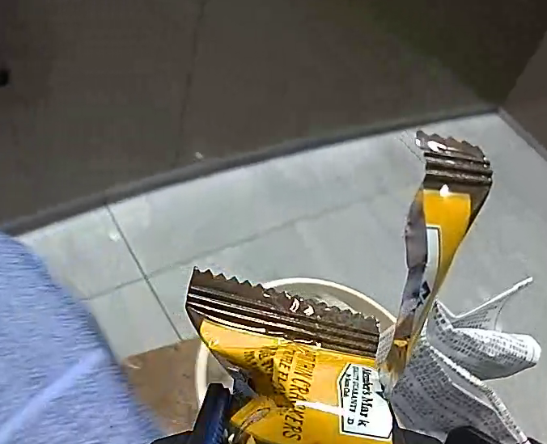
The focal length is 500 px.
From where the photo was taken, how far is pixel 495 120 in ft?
5.889

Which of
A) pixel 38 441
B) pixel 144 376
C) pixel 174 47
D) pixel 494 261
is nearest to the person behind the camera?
pixel 38 441

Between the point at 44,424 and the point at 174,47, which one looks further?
the point at 174,47

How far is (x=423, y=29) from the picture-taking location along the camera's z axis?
3.864 feet

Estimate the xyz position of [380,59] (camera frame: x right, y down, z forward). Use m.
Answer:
(0.263, -0.414, 1.189)

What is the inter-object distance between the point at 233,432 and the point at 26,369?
181mm

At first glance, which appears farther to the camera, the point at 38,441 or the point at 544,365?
the point at 544,365

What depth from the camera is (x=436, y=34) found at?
1226 mm

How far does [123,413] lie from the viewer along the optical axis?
0.732 ft

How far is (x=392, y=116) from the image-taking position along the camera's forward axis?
1426 millimetres

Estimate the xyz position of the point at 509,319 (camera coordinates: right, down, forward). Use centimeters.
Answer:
(58.7, 23.1, 112.5)

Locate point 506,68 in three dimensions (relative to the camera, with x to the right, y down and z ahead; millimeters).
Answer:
(811, -567, 1576)

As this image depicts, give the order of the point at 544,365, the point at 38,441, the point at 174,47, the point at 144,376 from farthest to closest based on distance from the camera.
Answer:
1. the point at 544,365
2. the point at 174,47
3. the point at 144,376
4. the point at 38,441

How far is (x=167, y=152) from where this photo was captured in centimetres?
104.1

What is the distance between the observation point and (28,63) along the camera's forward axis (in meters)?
0.687

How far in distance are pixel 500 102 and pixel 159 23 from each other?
1458mm

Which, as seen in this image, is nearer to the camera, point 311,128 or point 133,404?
point 133,404

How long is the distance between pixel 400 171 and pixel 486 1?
0.567 metres

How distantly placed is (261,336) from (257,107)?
1027mm

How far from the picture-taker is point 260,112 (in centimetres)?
110.4

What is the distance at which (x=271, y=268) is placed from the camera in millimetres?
1050

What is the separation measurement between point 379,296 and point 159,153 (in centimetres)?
56.6

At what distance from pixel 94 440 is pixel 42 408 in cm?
3.1
